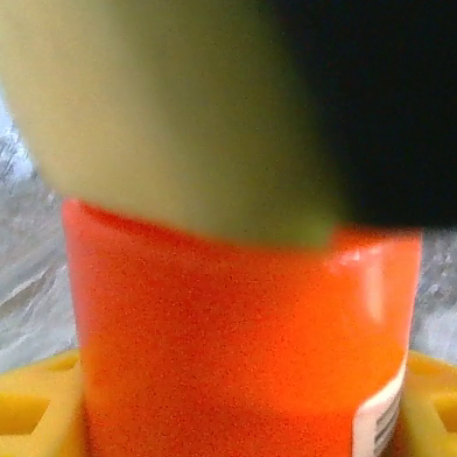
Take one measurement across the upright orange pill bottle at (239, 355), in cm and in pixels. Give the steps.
Real size ~ 4.1 cm
Edge pixels: (80, 339), (397, 372)
Size in pixels = sqrt((397 - 80)**2 + (372 - 339)**2) = 319 px
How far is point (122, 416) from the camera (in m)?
0.06
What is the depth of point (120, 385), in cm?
5.6
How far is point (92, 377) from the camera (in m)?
0.06
